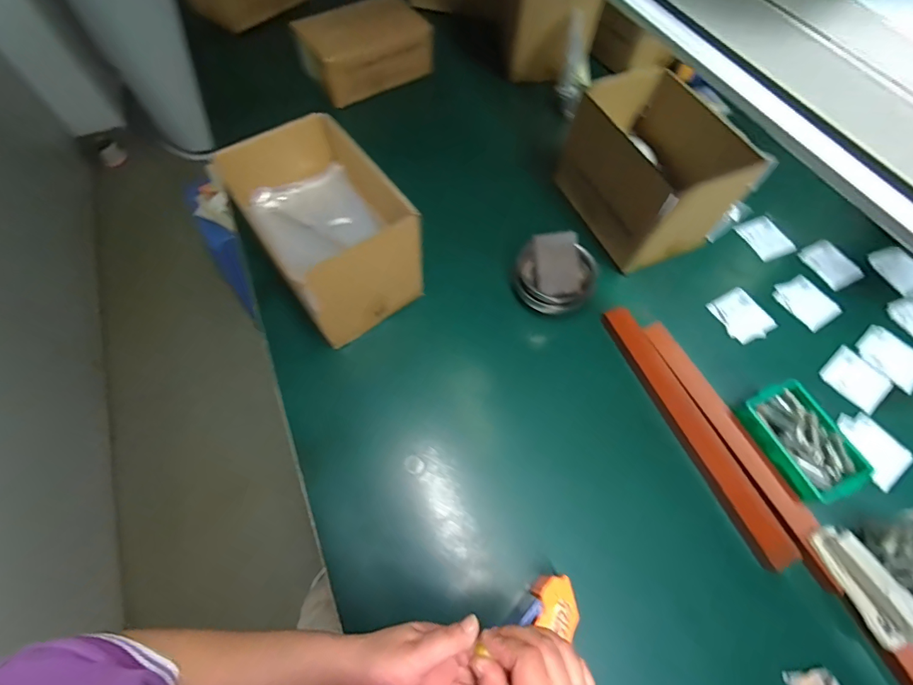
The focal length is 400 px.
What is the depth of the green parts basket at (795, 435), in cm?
56.7
